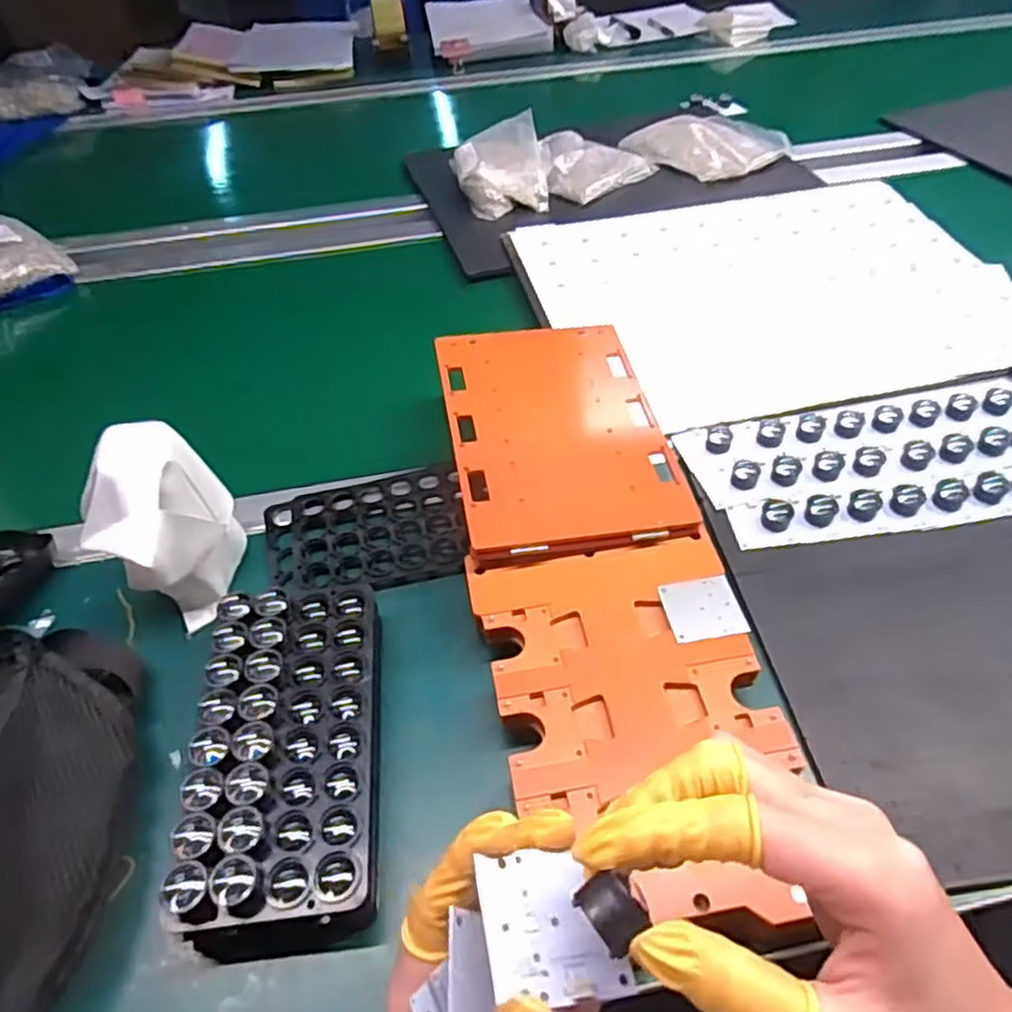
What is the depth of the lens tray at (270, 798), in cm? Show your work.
Endpoints: (275, 589), (266, 958)
Physical size ≈ 21.3 cm
Apparent size = √((275 − 266)² + (958 − 589)²) = 369 px
Focal length ≈ 720 px
Depth = focal length × physical size / apparent size = 720 × 21.3 / 369 = 41.6 cm
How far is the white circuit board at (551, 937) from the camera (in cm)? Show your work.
Endpoints: (491, 976), (647, 976)
Physical size ≈ 4.9 cm
Apparent size = 647 − 491 = 156 px
Depth = focal length × physical size / apparent size = 720 × 4.9 / 156 = 22.6 cm
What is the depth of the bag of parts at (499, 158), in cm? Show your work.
Endpoints: (519, 113), (545, 212)
Physical size ≈ 13.1 cm
Apparent size = √((545 − 519)² + (212 − 113)²) = 102 px
Depth = focal length × physical size / apparent size = 720 × 13.1 / 102 = 92.5 cm
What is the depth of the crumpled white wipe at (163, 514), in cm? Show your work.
Endpoints: (92, 457), (235, 576)
Physical size ≈ 12.6 cm
Apparent size = √((235 − 92)² + (576 − 457)²) = 186 px
Depth = focal length × physical size / apparent size = 720 × 12.6 / 186 = 48.8 cm
